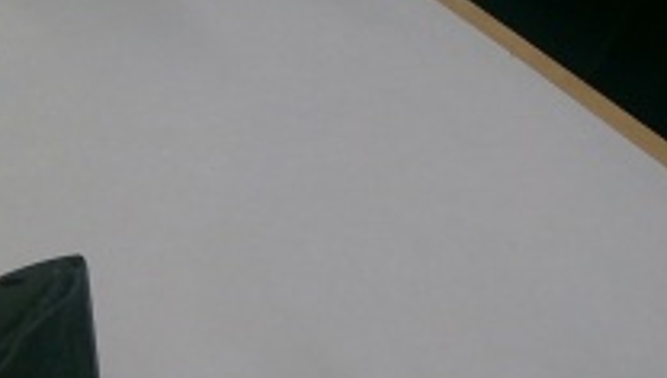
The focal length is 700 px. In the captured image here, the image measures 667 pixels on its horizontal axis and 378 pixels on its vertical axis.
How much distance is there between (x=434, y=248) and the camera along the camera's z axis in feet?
0.879

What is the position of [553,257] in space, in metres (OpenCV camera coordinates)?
(0.093, 0.029, 0.293)

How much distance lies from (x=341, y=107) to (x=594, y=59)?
162.1 cm

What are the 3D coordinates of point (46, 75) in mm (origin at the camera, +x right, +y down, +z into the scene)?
(-106, -42, 261)

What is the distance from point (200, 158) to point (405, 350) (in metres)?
0.102

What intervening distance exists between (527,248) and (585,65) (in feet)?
5.399

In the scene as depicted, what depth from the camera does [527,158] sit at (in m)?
0.355

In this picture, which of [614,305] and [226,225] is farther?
[614,305]

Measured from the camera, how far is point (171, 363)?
0.604 ft

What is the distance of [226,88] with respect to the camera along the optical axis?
0.299m

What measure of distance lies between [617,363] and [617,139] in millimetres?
197

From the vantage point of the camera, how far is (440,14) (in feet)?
1.519

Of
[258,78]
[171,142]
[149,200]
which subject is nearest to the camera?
[149,200]

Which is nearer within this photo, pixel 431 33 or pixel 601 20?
pixel 431 33

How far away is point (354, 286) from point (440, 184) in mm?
88

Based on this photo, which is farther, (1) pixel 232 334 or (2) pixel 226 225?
(2) pixel 226 225

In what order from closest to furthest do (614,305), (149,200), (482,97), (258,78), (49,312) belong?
(49,312) → (149,200) → (614,305) → (258,78) → (482,97)

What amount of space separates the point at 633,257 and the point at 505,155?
0.253 ft

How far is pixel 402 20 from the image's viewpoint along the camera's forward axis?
17.04 inches

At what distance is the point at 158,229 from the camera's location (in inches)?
8.70

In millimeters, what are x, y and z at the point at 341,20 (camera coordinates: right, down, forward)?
(5, -93, 399)

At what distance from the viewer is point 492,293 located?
0.260 m

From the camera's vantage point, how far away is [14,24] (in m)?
0.278
